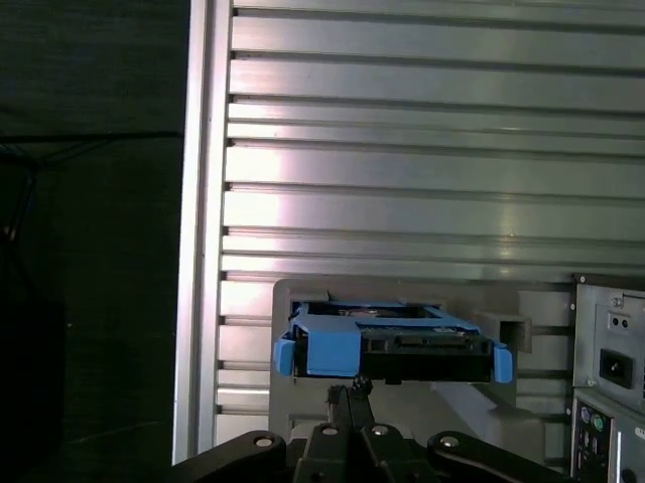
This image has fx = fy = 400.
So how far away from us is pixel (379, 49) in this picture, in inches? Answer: 14.0 in
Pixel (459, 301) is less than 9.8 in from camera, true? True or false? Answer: False
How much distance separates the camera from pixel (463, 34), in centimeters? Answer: 35.7 cm
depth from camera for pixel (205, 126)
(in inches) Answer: 14.1 in
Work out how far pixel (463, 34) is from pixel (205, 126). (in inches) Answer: 9.7 in
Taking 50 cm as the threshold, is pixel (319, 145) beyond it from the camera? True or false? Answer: False
